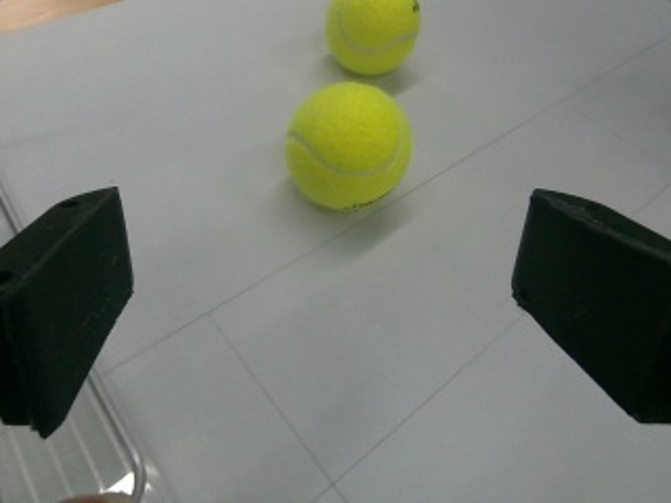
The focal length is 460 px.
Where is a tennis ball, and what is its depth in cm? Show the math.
Position in the image: (347, 151)
Opposite edges: (348, 82), (348, 208)
Size in the image = 208 - 82 = 126 px
True size: about 6.1 cm
Distance = focal length * true size / size in the image = 460 * 6.1 / 126 = 22.3 cm
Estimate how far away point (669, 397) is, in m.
0.067
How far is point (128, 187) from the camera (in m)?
0.257
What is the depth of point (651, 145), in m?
0.315
